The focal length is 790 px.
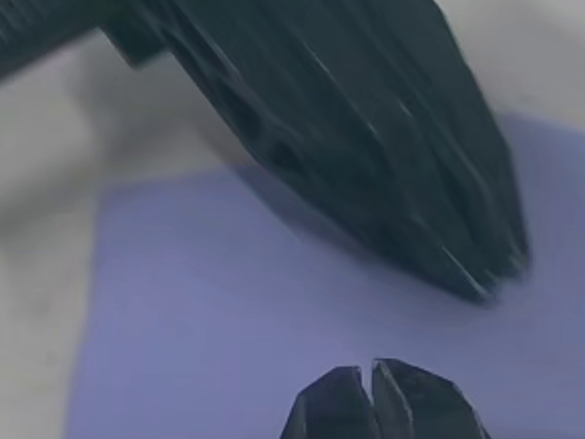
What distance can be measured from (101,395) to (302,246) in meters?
0.041

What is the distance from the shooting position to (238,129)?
0.130m

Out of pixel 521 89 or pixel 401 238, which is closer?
pixel 401 238

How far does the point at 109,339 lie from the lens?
13.0 cm

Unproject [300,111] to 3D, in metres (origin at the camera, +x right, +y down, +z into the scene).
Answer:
(0.001, -0.015, 0.117)

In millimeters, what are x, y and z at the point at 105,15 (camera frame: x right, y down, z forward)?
(-32, -35, 140)

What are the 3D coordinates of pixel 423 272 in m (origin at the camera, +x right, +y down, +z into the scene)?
(0.020, 0.008, 0.123)

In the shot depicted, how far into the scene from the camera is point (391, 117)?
0.378ft

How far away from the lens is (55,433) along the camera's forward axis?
11.9 cm

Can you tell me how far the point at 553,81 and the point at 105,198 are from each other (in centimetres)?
9.3

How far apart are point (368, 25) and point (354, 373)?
0.184 feet

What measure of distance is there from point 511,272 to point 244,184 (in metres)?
0.054

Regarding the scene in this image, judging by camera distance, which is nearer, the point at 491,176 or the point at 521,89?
the point at 491,176

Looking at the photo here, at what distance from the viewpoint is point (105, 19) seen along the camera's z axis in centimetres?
14.1

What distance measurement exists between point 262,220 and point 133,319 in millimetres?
29

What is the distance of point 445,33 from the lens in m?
0.127

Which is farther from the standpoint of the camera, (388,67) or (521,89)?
(521,89)

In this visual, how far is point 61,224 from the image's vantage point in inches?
6.04

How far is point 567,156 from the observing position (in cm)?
14.5

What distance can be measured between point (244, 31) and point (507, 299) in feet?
0.188

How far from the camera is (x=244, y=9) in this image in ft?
0.401
